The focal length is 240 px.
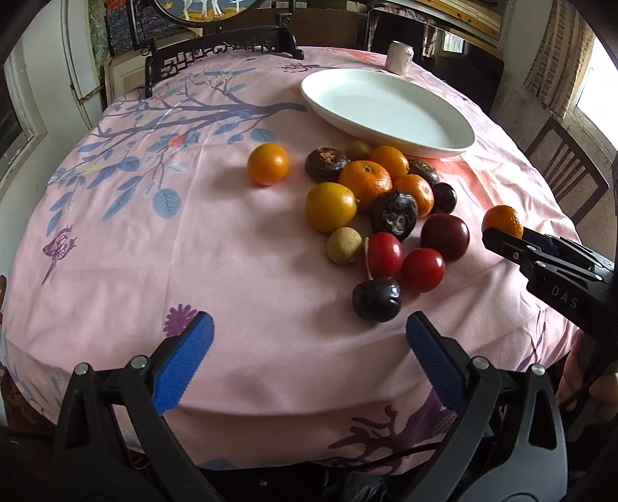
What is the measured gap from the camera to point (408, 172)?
0.658ft

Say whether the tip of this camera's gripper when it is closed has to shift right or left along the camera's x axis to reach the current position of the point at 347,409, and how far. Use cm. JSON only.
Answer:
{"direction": "right", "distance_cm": 1.8}

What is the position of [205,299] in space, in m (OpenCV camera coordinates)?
(-0.067, 0.035, 0.141)

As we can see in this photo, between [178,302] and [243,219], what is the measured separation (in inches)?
3.13

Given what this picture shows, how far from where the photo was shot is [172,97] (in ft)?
1.060

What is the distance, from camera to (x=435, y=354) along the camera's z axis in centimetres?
7.9

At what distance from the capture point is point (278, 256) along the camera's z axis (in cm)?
16.3

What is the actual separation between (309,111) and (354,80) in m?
0.141

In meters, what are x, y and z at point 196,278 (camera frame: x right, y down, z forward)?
(-0.077, 0.023, 0.148)

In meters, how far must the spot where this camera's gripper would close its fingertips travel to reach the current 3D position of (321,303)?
0.017

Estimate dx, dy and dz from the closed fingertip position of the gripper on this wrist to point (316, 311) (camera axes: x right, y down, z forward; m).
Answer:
(0.005, 0.006, 0.011)

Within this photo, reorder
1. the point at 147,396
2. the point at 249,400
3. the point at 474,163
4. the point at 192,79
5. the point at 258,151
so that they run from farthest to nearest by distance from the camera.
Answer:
the point at 192,79 → the point at 474,163 → the point at 258,151 → the point at 249,400 → the point at 147,396

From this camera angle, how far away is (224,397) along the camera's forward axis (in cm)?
9.3

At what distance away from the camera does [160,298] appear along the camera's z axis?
0.447 feet

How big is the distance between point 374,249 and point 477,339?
0.328 feet

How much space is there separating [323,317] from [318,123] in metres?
0.226

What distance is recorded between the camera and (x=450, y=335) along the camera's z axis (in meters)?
0.126

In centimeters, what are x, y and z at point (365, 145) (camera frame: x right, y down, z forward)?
(5.5, -9.7, 21.3)

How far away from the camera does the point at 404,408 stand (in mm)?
96

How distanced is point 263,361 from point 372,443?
0.080m

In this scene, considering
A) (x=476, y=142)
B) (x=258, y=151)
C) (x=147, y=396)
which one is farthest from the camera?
(x=476, y=142)

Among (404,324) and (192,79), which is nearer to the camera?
(404,324)

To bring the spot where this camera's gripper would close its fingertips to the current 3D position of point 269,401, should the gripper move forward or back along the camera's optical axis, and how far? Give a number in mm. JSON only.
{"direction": "back", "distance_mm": 40}

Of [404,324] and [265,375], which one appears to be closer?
[265,375]

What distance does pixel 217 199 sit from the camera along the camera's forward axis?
18.8cm

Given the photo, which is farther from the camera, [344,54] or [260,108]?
[344,54]
